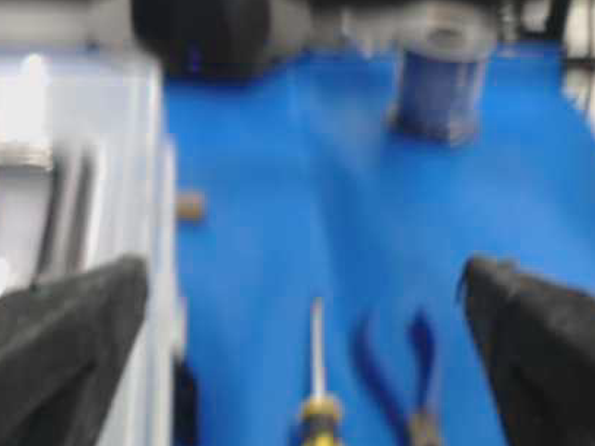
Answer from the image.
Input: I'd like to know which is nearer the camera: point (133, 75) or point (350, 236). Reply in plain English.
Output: Point (133, 75) is nearer the lens.
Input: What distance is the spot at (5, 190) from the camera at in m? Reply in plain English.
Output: 0.412m from the camera.
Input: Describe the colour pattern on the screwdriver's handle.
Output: Yellow with dark sections
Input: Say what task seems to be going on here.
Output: The gripper seems to be moving in to pick up or sort hand tools on a work surface.
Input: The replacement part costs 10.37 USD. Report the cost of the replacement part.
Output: The replacement part costs 10.37 USD.
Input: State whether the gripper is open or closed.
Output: The gripper is open, with its two fingers spread wide apart.
